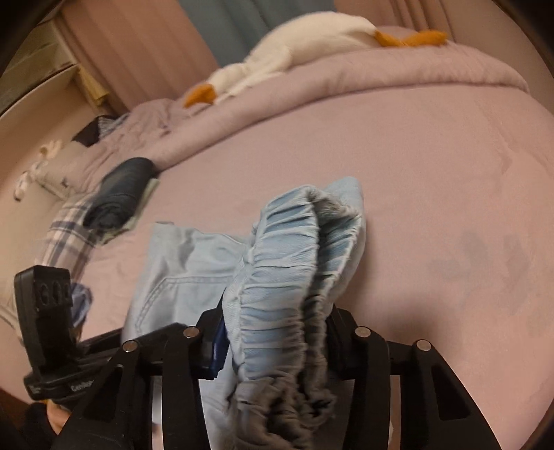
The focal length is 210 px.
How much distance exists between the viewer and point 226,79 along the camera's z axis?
59.4 cm

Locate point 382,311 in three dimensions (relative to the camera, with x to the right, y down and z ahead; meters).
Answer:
(0.076, 0.055, 0.131)

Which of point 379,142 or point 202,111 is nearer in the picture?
point 379,142

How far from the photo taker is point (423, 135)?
0.213 meters

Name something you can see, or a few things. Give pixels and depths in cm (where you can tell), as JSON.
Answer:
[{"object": "elastic waistband", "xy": [277, 294], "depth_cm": 8.1}, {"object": "pants", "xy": [187, 270]}, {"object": "dark rolled garment", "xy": [121, 197], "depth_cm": 43.0}]

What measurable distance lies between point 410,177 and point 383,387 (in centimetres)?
21.1

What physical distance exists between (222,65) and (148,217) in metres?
1.026

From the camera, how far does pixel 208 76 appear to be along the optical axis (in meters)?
0.945

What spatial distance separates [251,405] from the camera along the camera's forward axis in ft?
0.195

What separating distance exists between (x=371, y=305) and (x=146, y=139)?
0.946m

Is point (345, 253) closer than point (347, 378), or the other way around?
point (347, 378)

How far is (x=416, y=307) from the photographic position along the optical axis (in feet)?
0.397

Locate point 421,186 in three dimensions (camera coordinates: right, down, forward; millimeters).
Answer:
(147, -48, 177)

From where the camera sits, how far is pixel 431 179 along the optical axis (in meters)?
0.175

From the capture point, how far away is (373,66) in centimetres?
32.9

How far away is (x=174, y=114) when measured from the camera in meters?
0.849

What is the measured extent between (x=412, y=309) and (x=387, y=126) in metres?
0.259

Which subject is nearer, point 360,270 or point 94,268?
point 360,270
